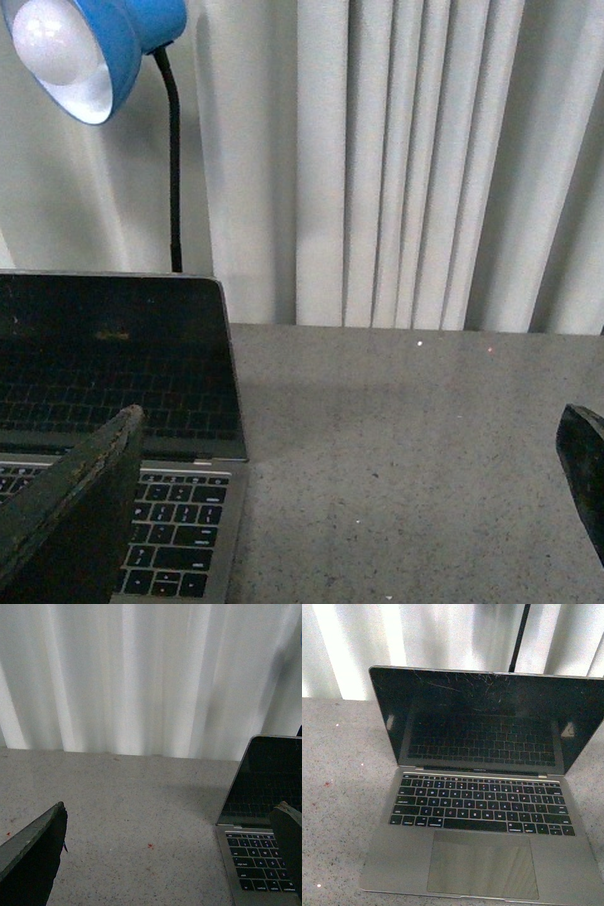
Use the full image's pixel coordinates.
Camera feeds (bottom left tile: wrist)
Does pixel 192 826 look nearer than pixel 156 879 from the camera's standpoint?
No

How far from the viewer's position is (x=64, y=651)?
0.529 metres

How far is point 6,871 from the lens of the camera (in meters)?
0.062

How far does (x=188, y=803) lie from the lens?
0.514m

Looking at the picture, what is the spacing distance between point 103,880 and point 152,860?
80mm

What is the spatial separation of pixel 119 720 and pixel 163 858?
13.49 inches

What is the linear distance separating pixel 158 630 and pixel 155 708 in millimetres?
170

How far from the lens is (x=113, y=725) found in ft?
2.062

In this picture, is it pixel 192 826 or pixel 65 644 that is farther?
pixel 65 644

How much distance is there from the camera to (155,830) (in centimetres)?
44.3

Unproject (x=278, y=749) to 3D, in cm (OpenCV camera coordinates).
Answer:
(16.8, -0.7, 33.3)

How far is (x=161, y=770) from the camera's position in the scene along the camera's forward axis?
611 mm

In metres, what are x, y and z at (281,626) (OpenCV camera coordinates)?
(0.258, -0.253, 0.500)

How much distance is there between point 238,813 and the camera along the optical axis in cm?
42.3

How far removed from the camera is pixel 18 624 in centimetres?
52.6

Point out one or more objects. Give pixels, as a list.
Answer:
- laptop [271, 811]

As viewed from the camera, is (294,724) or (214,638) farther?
(294,724)

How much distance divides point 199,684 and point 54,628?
320 millimetres
